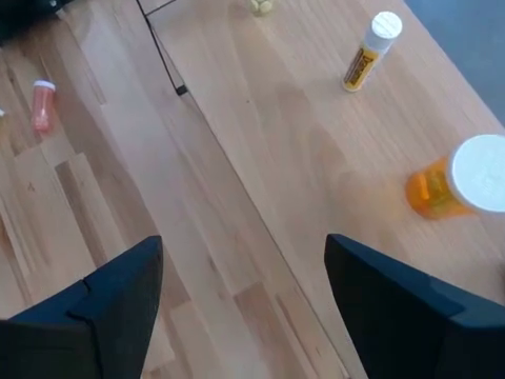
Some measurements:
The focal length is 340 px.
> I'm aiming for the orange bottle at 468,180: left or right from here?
Right.
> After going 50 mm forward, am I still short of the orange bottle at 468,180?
Yes.
